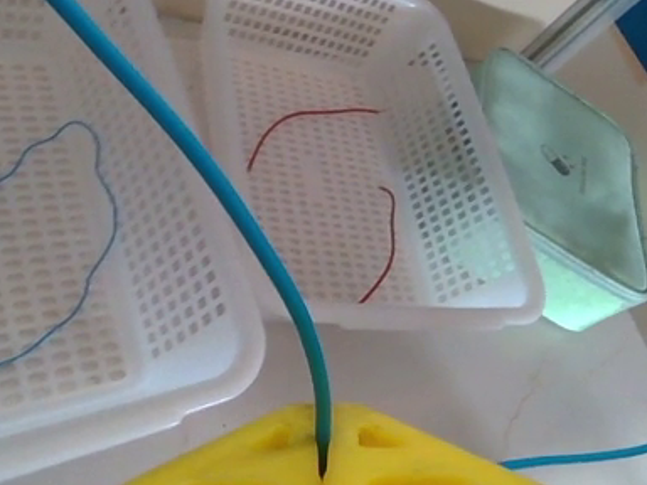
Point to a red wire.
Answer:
(393, 236)

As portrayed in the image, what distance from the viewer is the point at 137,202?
0.444 metres

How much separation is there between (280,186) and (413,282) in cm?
14.8

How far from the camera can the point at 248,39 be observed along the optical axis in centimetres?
62.2

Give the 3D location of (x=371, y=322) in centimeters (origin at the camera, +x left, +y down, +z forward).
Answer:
(-3.0, 5.0, 42.6)

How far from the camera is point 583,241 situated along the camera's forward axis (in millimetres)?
623

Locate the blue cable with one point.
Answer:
(197, 152)

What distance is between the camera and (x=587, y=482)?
0.608 m

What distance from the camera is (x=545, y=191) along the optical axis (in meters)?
0.634

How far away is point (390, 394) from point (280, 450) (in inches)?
18.54

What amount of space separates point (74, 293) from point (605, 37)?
733 mm

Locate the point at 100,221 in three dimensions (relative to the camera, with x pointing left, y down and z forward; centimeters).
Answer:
(15.7, -1.5, 46.2)

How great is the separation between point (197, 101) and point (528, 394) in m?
0.401

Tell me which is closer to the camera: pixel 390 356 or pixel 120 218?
pixel 120 218

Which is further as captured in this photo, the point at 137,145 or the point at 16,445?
the point at 137,145

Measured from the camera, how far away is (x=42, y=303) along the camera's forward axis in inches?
16.61

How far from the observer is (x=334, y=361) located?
1.725 feet

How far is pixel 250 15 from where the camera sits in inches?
23.70

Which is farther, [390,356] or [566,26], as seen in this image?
[566,26]
